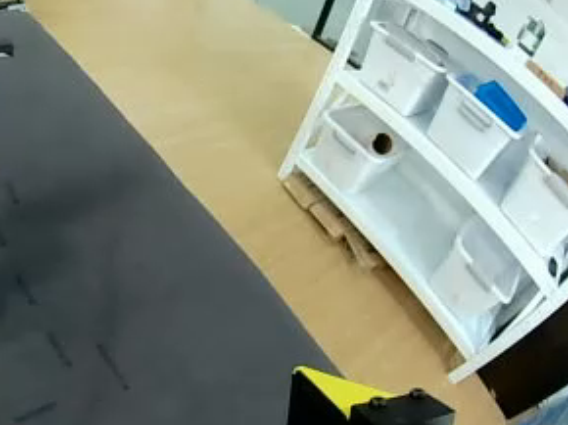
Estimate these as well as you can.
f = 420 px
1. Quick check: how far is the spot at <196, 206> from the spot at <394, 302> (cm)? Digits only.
127.0
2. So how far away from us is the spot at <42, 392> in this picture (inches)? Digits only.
10.0
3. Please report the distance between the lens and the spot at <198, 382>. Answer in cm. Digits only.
32.0
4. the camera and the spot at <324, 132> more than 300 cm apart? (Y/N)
N
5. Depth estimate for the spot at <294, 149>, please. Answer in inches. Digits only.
67.0
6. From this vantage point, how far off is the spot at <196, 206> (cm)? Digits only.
45.6
